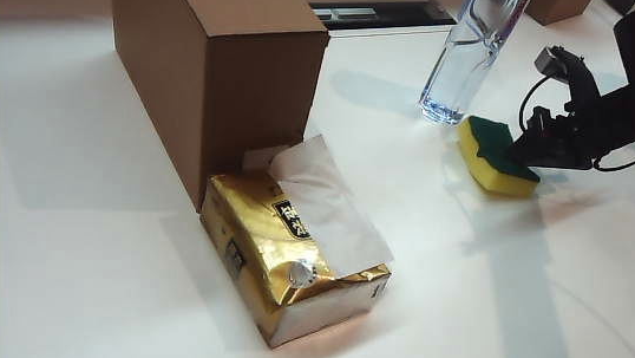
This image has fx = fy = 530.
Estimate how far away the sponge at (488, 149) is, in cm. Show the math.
True size ≈ 11.1 cm
Endpoints: (469, 117), (517, 196)
Size in pixels = √((517 - 469)² + (196 - 117)²) = 92 px
Distance from the camera = focal length × true size / size in pixels = 530 × 11.1 / 92 = 63.9 cm
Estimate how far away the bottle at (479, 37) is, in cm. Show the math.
True size ≈ 5.7 cm
Endpoints: (456, 24), (500, 50)
Size in pixels = √((500 - 456)² + (50 - 24)²) = 51 px
Distance from the camera = focal length × true size / size in pixels = 530 × 5.7 / 51 = 59.2 cm
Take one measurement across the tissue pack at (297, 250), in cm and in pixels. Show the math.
True size ≈ 14.0 cm
Endpoints: (254, 171), (336, 323)
Size in pixels = √((336 - 254)² + (323 - 171)²) = 173 px
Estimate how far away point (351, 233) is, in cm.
43.6
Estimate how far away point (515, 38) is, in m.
0.902
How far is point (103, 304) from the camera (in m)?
0.392
